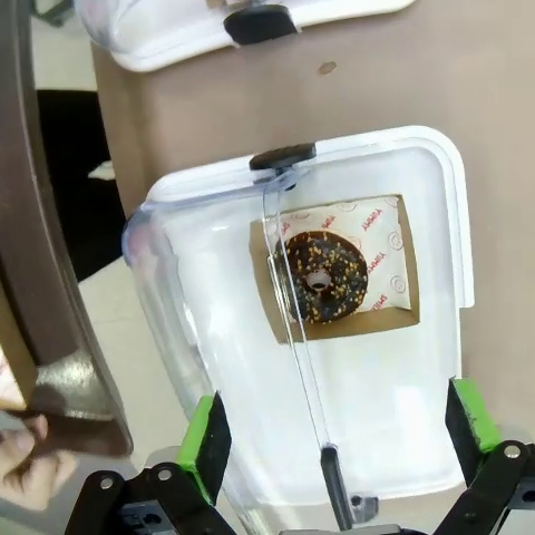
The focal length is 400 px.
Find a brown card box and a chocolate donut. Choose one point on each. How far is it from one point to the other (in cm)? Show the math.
Brown card box: at (390, 318), depth: about 39.5 cm
Chocolate donut: at (329, 268), depth: about 36.8 cm
Gap in the image plane: about 7.9 cm
Depth gap = 39.5 - 36.8 = 2.7 cm
Straight-line distance = sqrt(gap in the image plane^2 + depth gap^2) = sqrt(7.9^2 + 2.7^2) = 8.3 cm
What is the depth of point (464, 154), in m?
0.357
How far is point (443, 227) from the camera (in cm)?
36.9
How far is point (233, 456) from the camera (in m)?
0.480
